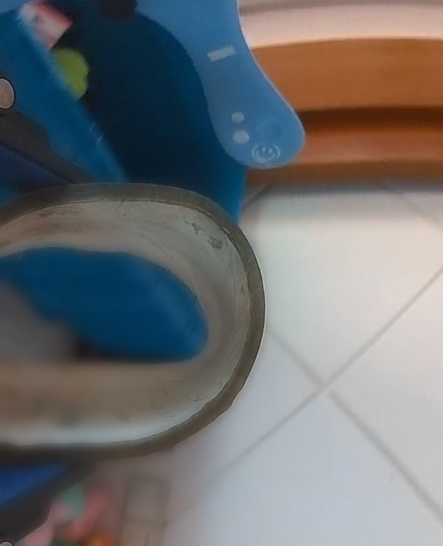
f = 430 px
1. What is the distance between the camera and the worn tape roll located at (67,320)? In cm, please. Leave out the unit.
53.8
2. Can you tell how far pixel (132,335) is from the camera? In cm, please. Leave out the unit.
54.8
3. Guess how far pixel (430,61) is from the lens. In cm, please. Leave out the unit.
82.9
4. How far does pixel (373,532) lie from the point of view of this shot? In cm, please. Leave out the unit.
55.4
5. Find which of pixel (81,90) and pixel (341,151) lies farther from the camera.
pixel (341,151)
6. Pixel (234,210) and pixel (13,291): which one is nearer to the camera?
pixel (13,291)
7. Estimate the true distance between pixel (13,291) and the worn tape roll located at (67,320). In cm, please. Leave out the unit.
12.9
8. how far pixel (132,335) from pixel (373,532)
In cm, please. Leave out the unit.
48.8
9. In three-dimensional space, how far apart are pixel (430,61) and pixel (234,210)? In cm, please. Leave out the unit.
62.7
